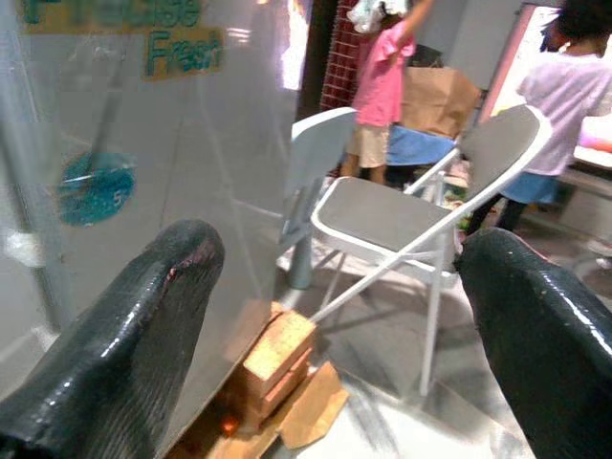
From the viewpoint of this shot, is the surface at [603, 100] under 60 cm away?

nope

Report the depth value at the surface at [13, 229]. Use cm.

approx. 31.1 cm

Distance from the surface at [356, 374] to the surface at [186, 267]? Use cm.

approx. 104.9 cm

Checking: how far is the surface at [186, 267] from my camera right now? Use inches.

approx. 3.0 in

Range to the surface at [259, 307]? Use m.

approx. 0.807 m

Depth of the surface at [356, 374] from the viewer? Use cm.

approx. 103.6 cm

